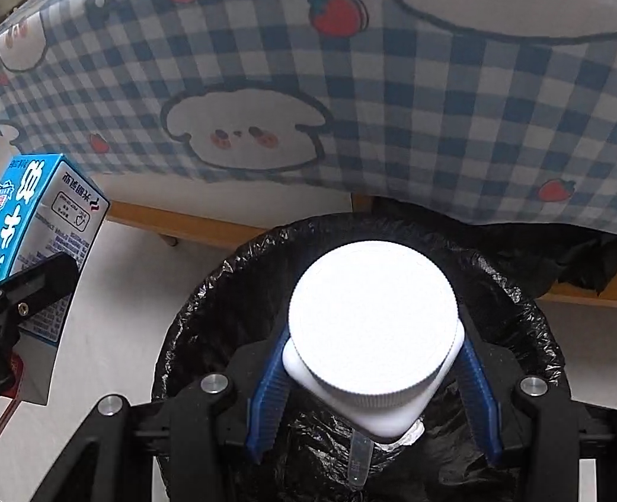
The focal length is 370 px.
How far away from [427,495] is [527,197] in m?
0.283

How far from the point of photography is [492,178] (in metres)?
0.189

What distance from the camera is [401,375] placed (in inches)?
2.67

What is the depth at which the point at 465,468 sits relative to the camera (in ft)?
0.844

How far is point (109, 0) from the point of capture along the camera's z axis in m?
0.148

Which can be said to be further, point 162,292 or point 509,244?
point 162,292

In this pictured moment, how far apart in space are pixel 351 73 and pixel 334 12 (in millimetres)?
33

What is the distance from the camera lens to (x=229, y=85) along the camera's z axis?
188 millimetres

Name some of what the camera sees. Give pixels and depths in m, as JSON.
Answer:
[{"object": "open black-lined trash bin", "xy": [523, 313], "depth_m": 0.214}, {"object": "round white cap", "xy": [372, 319], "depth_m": 0.075}, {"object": "blue checked cloth", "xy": [428, 75], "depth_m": 0.145}]

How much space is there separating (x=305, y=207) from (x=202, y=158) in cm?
11.5

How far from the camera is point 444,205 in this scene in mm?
228

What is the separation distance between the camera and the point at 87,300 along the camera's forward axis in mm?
609

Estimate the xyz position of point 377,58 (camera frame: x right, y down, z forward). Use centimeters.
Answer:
(2.9, -8.7, 14.7)

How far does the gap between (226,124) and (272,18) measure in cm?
8.6

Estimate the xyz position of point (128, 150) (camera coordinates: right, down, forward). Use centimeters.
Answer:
(-15.7, -8.1, 27.8)

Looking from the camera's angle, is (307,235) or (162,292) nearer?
(307,235)

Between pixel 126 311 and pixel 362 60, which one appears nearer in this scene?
pixel 362 60

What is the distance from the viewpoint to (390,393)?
67 millimetres
